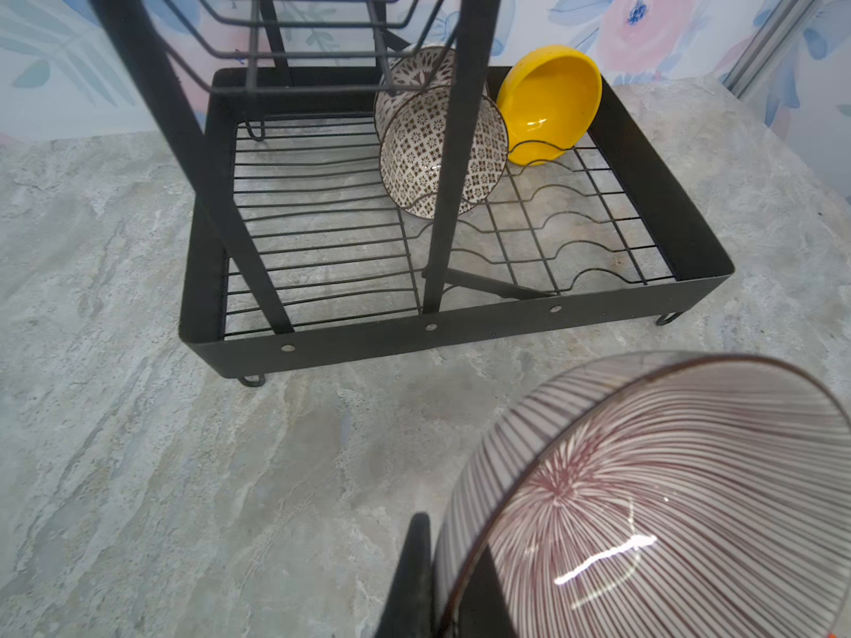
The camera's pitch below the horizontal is 60°.
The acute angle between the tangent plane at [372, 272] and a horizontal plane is 2°.
